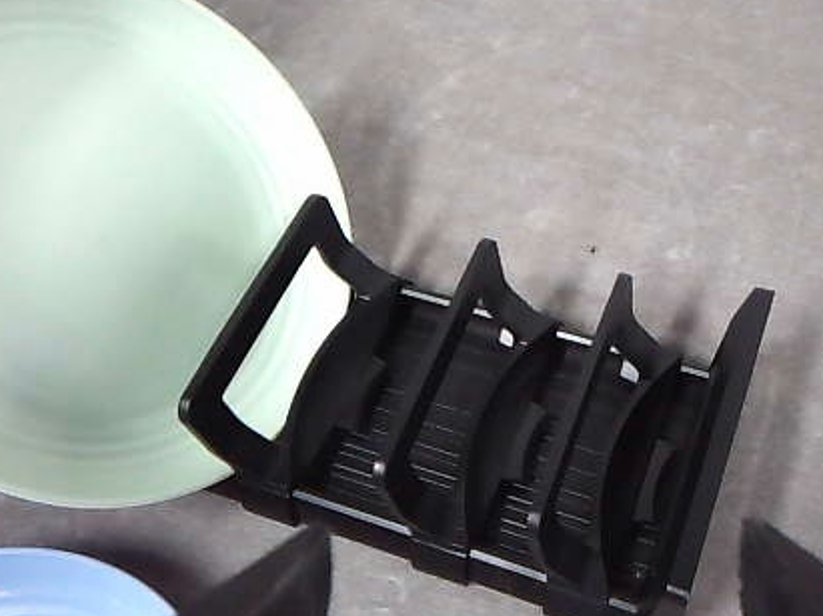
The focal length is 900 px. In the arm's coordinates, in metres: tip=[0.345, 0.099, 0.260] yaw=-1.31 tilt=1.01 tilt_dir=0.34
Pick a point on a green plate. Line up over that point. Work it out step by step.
Green plate: at (67, 227)
Spot straight below the gripper: below the picture
Gap right in the picture ≈ -0.194 m
Gap up in the picture ≈ 0.186 m
Picture right, in the arm's axes = (cos(yaw), sin(yaw)) = (cos(-1.31), sin(-1.31)) = (0.258, -0.966)
Picture up, in the arm's axes = (-sin(yaw), cos(yaw)) = (0.966, 0.258)
Move = gap right × picture right + gap up × picture up = -0.194 × (0.258, -0.966) + 0.186 × (0.966, 0.258) = (0.130, 0.235) m
Target = tip + move = (0.345, 0.099) + (0.130, 0.235) = (0.475, 0.334) m
Distance to move = √(0.130² + 0.235²) = 0.269 m
Lined up before the move (within 0.02 m)? 0.269 ≥ 0.02, so no
